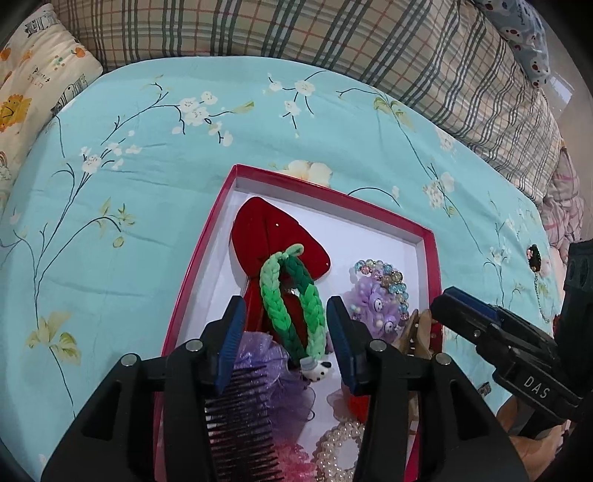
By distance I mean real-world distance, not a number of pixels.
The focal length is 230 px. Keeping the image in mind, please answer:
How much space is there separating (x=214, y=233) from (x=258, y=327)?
0.256 feet

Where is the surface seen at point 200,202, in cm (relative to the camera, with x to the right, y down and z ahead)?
(-7.3, -3.5, 18.4)

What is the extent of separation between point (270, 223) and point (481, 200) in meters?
0.371

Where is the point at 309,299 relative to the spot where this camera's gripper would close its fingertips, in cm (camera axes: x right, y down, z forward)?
(1.5, 0.1, 1.3)

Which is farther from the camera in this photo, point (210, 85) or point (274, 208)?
point (210, 85)

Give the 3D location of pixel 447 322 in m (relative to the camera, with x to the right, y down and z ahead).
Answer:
(0.104, 0.050, 0.114)

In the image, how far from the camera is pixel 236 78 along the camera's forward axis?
0.225m

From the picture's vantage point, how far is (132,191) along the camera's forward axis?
0.169 m

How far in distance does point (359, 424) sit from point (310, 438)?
3.8 cm

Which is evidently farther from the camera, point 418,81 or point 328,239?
point 418,81

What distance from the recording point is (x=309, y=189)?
7.66 inches

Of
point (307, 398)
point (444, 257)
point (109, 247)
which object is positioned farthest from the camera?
point (444, 257)

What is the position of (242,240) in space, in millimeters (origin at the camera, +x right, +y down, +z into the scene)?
(-31, -2, 162)

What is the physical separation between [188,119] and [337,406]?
296 millimetres

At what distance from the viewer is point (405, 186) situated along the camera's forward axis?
0.823 feet

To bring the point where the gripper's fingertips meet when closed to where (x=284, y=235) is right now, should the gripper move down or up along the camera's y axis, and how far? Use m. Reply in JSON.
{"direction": "up", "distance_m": 0.041}

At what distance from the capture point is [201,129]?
7.89 inches

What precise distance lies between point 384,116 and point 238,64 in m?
0.209

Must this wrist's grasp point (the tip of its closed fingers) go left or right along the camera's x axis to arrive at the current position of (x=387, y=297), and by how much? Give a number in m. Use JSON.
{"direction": "right", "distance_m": 0.077}

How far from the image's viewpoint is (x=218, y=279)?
164mm

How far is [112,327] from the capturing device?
0.410 ft

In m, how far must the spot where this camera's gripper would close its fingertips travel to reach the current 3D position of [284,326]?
0.018

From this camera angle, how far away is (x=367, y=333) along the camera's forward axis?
8.6 cm

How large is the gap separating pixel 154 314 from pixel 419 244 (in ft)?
0.853

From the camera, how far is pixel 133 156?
0.578ft

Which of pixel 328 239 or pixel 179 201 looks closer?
pixel 179 201

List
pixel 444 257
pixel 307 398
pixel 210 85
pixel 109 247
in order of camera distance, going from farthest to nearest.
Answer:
1. pixel 444 257
2. pixel 210 85
3. pixel 109 247
4. pixel 307 398
